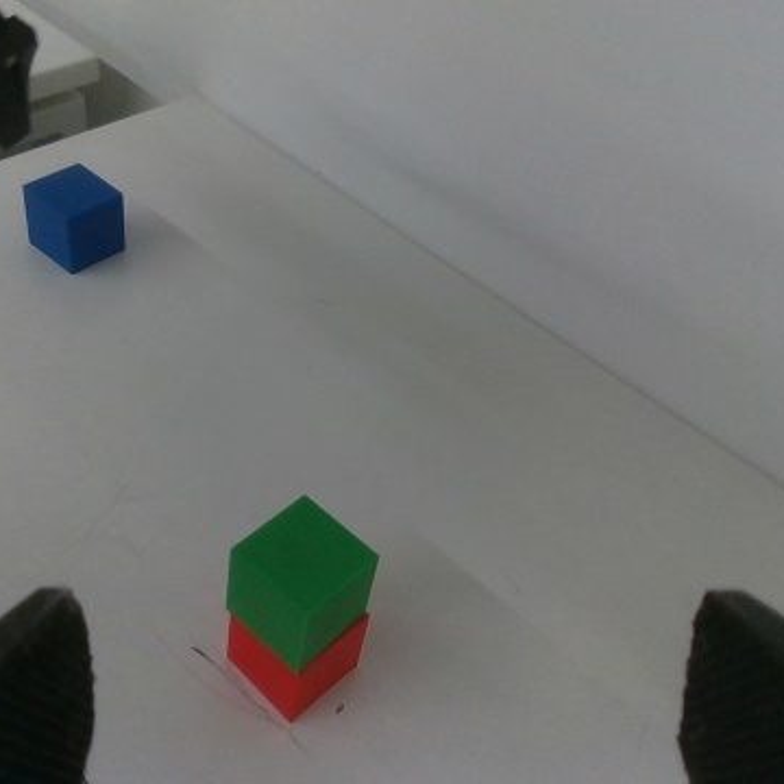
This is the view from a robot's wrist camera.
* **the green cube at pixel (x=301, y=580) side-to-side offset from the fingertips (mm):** left by 24
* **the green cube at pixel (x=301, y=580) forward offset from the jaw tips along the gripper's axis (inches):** 11.1
